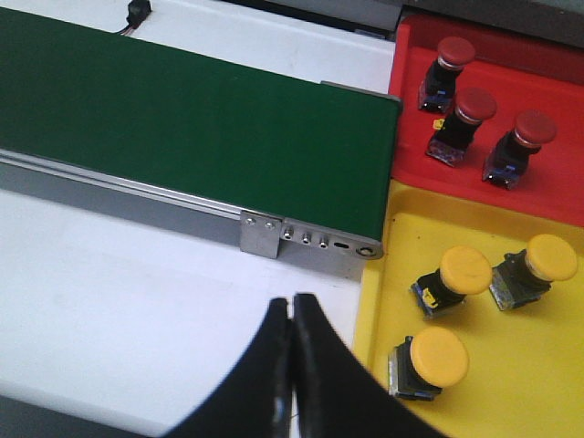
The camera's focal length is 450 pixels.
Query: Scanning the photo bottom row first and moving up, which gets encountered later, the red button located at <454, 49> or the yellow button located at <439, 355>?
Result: The red button.
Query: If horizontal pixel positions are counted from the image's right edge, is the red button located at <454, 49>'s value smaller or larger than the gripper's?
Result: Smaller.
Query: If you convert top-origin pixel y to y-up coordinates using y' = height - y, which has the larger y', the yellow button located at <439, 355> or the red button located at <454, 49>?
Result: The red button.
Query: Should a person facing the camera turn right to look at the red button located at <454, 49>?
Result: No.
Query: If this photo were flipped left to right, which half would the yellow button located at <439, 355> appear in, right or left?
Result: Left.
